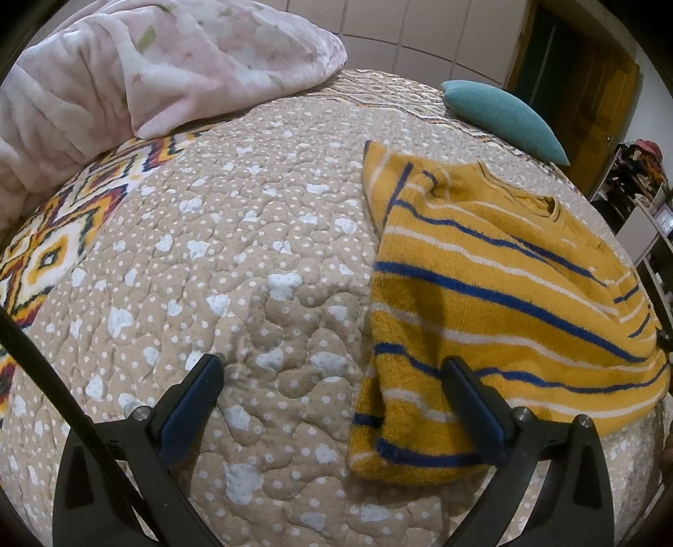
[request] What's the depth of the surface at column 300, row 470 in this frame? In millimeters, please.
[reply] 78 mm
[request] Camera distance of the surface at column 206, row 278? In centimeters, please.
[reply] 12.4 cm
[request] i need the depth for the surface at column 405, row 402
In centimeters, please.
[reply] 8.2 cm
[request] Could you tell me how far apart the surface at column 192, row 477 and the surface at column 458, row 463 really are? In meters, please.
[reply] 0.100 m
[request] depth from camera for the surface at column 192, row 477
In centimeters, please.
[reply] 6.6 cm
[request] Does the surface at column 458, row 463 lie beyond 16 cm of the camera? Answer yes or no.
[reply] no
